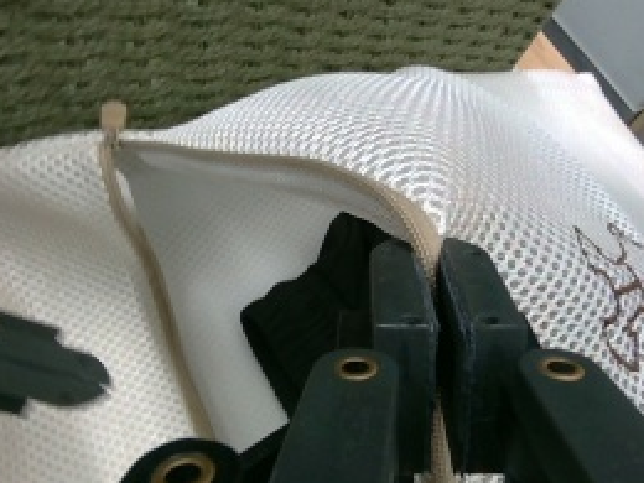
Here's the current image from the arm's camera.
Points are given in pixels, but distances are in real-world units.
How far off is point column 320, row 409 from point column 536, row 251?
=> About 0.118 m
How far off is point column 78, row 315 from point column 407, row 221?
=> About 0.186 m
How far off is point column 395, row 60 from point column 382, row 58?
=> About 0.010 m
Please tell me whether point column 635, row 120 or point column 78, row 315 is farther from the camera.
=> Point column 635, row 120
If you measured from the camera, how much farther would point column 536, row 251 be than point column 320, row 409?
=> About 0.097 m
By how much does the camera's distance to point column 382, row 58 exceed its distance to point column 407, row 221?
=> About 0.196 m
